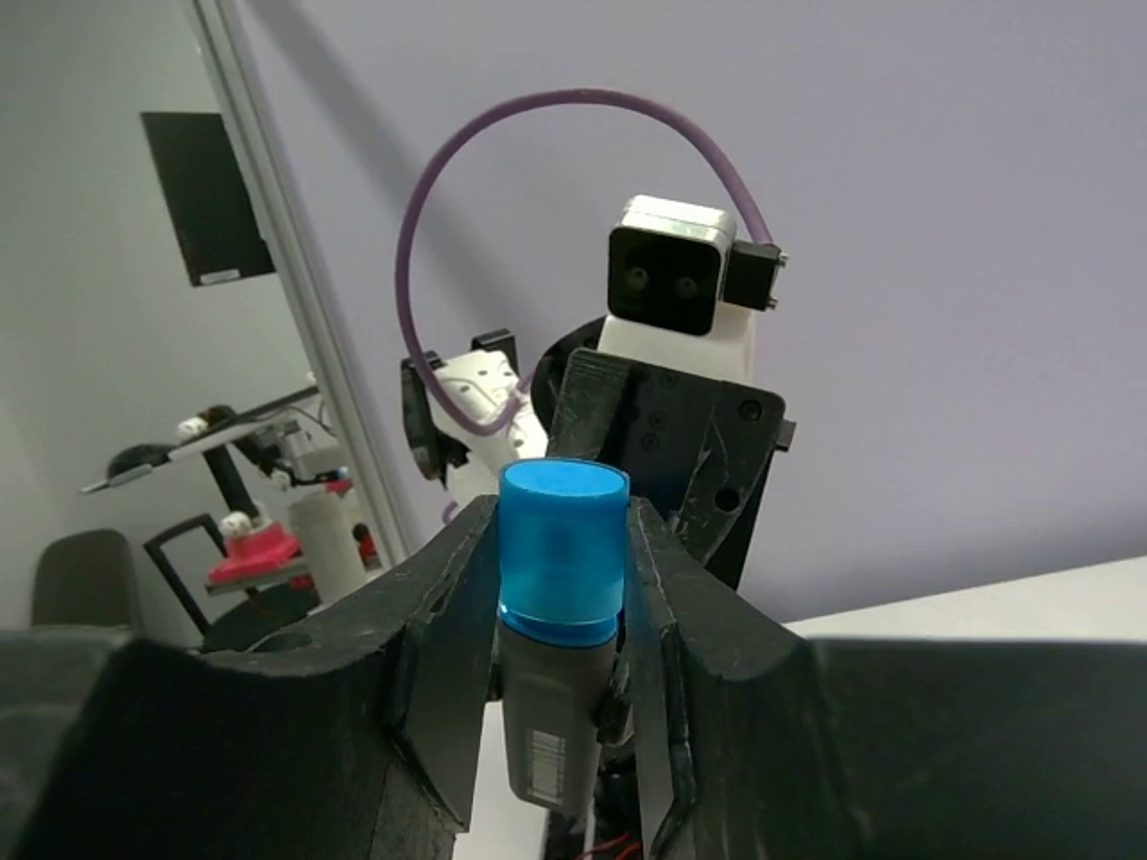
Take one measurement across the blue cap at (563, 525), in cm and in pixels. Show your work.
Physical span ≈ 3.9 cm
Edges: (563, 459), (563, 645)
Span in pixels = 645 − 459 = 186 px
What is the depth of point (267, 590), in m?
1.758
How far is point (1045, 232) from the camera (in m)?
0.698
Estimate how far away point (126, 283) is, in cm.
227.4
